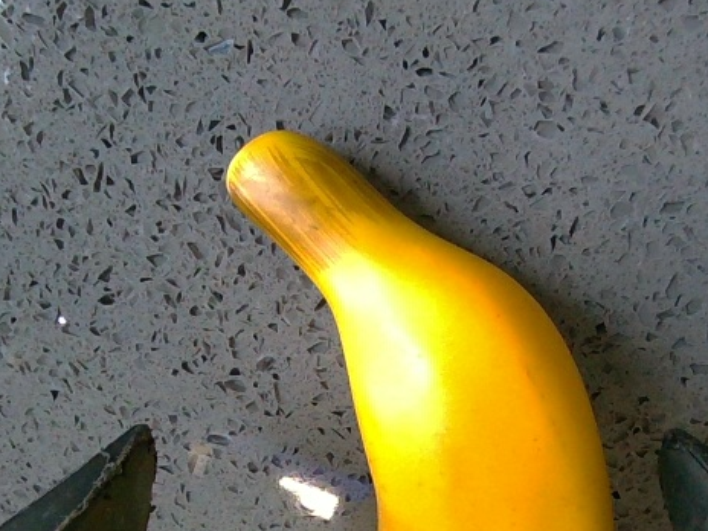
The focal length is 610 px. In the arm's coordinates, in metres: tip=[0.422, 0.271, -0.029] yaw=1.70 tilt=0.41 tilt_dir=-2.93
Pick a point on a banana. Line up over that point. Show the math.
Banana: pixel (464, 441)
Going straight down, the gripper lands at: (404, 445)
Offset right in the image ≈ 0.008 m
Offset up in the image ≈ 0.006 m
Image right, in the arm's axes = (cos(yaw), sin(yaw)) = (cos(1.70), sin(1.70)) = (-0.129, 0.992)
Image up, in the arm's axes = (-sin(yaw), cos(yaw)) = (-0.992, -0.129)
Move = offset right × image right + offset up × image up = 0.008 × (-0.129, 0.992) + 0.006 × (-0.992, -0.129) = (-0.007, 0.007) m
Target = tip + move = (0.422, 0.271) + (-0.007, 0.007) = (0.415, 0.278) m
Distance to move = √((-0.007)² + 0.007²) = 0.010 m
Lined up before moving (within 0.02 m)? 0.010 < 0.02, so yes
